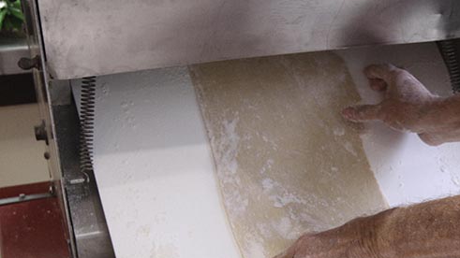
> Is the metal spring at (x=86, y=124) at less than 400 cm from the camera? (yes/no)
Yes.
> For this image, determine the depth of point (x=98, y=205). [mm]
Approximately 1722 mm.
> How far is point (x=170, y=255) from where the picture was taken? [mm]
That's 1687 mm.
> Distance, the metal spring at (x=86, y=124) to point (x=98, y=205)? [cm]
Looks like 12.1 cm.
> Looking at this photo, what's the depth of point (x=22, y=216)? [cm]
Maybe 191.7 cm.
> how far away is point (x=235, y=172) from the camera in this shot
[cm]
Estimated at 177.7 cm.
